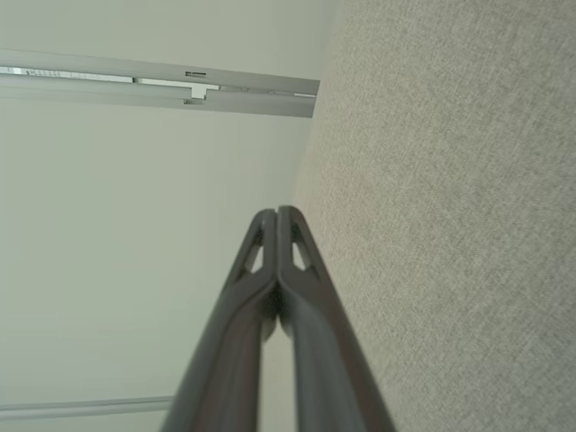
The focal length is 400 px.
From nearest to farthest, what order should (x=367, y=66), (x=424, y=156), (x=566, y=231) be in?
(x=566, y=231) → (x=424, y=156) → (x=367, y=66)

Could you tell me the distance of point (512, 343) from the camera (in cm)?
16.9

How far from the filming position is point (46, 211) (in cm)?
74.2

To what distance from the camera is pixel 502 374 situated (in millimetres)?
174

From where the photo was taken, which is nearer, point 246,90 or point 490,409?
point 490,409

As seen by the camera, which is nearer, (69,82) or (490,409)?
(490,409)

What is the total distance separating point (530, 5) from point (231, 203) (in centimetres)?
69.4

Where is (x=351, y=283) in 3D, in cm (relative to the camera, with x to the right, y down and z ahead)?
(4.7, 5.0, 31.0)

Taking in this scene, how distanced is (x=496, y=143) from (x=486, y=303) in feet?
0.228

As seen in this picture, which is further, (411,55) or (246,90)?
(246,90)

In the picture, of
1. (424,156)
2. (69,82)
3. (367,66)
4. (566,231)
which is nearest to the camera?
(566,231)

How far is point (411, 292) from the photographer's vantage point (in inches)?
9.25

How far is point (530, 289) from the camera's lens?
0.161m

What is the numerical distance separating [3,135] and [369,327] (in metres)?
0.682

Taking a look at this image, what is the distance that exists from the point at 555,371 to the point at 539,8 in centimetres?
13.7

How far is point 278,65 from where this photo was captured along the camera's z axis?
0.692 m

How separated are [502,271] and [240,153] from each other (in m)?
0.630

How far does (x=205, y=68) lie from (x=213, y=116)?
8.4 cm

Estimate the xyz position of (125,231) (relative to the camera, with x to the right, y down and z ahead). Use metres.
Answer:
(-0.334, 0.032, 0.811)

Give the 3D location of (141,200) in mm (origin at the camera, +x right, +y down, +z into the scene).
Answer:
(-288, -32, 775)

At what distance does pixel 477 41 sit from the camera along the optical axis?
0.620ft

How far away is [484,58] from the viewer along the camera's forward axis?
7.27 inches

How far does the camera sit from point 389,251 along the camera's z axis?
0.257m
